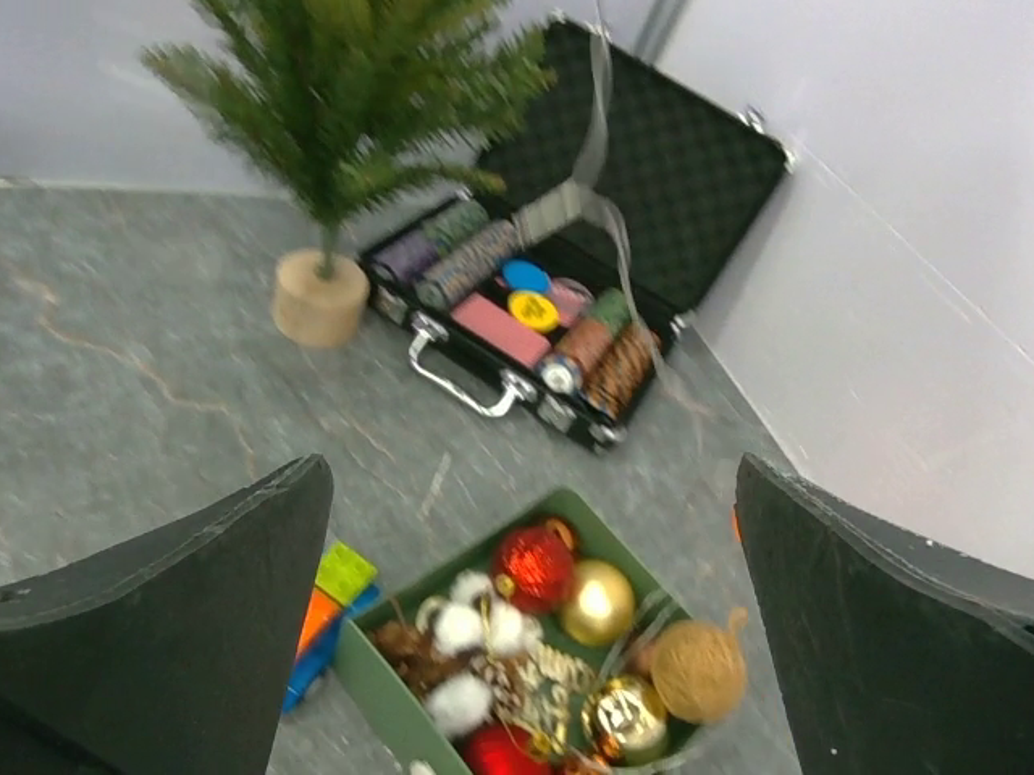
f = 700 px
Prompt: A mislabeled point sits on the twine ball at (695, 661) although it was supposed to mark the red bauble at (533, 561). Is the mistake an offset to the left or right?
Response: right

Prompt: Nudge the red bauble a little rightward in the picture: are the twine ball and the red bauble then further apart or closer together?
Response: closer together

Prompt: Suppose you trimmed away the right half of the picture. Would most of the case at (695, 168) remain?
Response: no

